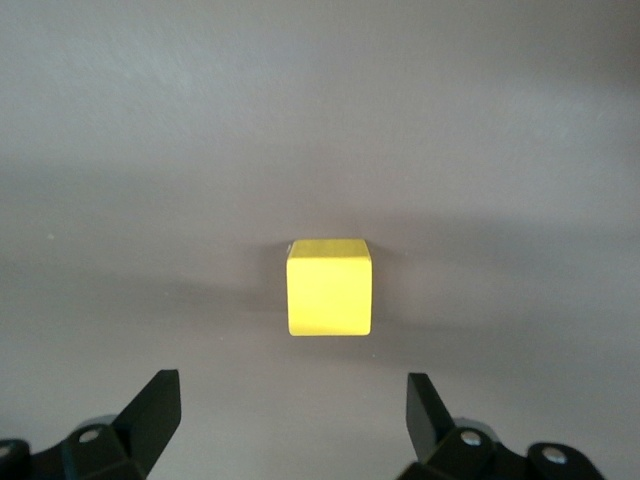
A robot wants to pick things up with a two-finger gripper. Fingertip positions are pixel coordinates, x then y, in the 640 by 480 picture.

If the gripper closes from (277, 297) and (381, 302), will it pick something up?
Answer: Yes

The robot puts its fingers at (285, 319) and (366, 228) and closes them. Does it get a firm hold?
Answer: Yes

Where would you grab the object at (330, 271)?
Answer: [[276, 280], [383, 280]]

